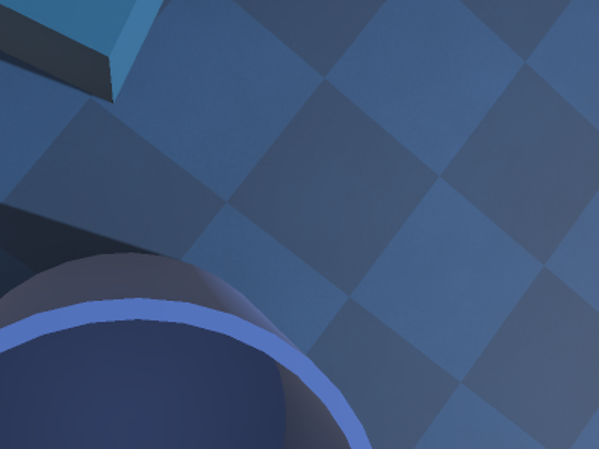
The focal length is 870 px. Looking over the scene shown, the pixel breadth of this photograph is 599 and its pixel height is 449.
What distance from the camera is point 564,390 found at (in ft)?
0.734

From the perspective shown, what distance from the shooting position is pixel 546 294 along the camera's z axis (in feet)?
0.725

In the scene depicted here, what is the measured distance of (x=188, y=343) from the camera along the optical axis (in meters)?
0.200

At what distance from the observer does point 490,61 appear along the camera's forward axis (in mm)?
215

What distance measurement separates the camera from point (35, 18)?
4.66 inches

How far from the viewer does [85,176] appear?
0.649ft

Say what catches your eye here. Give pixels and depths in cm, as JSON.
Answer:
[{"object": "mug", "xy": [83, 419], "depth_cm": 19.6}]

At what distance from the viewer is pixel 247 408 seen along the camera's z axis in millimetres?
203
